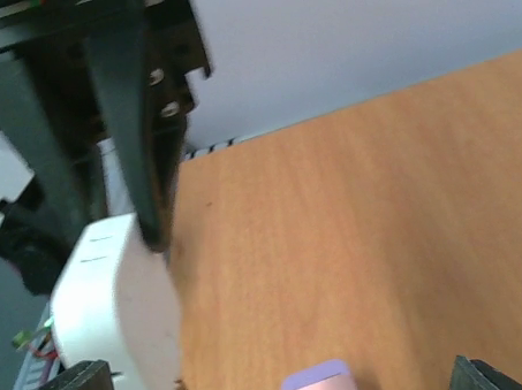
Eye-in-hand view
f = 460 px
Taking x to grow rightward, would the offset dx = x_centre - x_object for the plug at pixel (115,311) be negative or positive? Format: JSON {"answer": "positive"}
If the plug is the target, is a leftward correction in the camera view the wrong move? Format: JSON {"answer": "no"}
